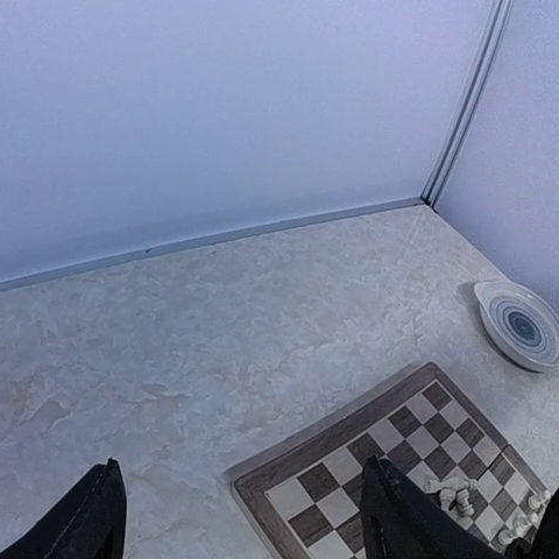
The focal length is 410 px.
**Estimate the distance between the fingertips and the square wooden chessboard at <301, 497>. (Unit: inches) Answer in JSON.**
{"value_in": 11}

